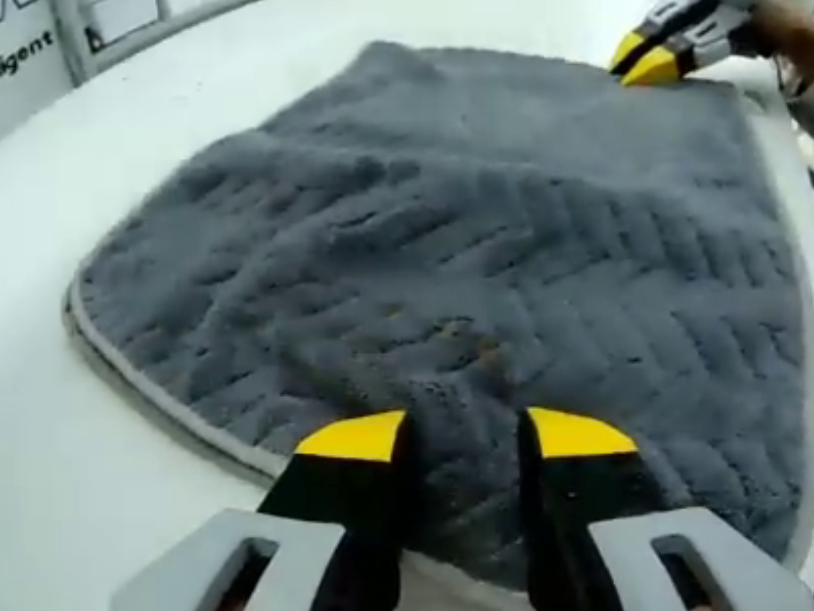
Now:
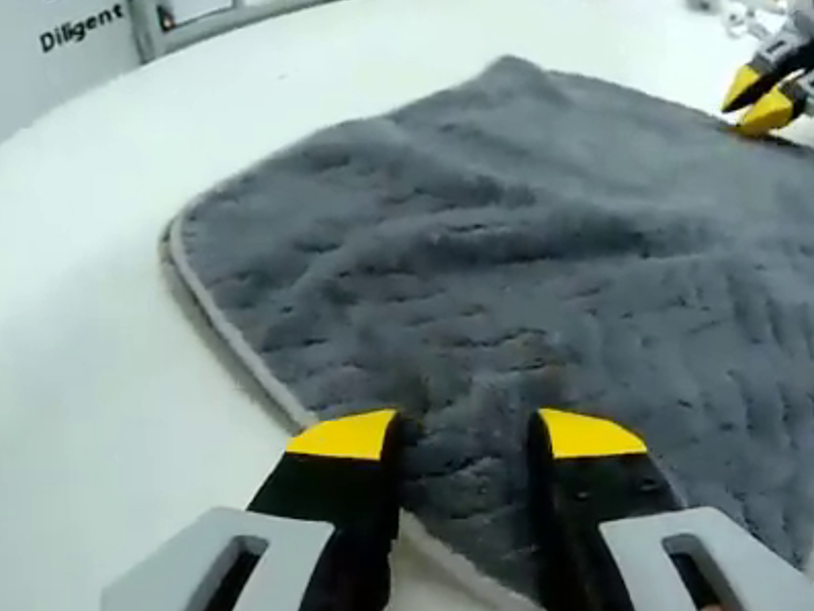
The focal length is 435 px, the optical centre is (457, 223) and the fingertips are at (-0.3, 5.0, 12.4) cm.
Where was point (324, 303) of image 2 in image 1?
[236, 334]
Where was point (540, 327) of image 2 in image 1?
[465, 315]
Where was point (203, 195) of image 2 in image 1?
[94, 251]
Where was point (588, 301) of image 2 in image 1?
[506, 276]
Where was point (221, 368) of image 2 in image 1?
[152, 428]
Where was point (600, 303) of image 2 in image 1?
[519, 275]
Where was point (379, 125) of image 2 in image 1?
[252, 137]
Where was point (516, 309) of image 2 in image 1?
[434, 298]
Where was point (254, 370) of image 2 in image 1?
[187, 424]
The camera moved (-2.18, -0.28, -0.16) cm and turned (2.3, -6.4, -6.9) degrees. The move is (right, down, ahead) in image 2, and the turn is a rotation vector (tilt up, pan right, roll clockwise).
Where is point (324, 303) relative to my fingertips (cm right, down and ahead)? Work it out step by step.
Match in image 1: (236, 334)
Lens distortion: too large to triangulate
Estimated depth ≈ 16.6 cm
Right of the camera ≈ -5.3 cm
Down from the camera ≈ 3.2 cm
Offset = (right, down, depth) - fingertips = (-5.3, 3.2, 16.6) - (-0.3, 5.0, 12.4) = (-5.0, -1.8, 4.2) cm
Between the fingers? no
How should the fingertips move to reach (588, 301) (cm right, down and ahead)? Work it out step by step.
Match in image 1: (506, 276)
Lens distortion: too large to triangulate
Estimated depth ≈ 16.1 cm
Right of the camera ≈ 5.0 cm
Down from the camera ≈ 3.0 cm
Offset = (right, down, depth) - fingertips = (5.0, 3.0, 16.1) - (-0.3, 5.0, 12.4) = (5.3, -2.0, 3.7) cm
Between the fingers? no
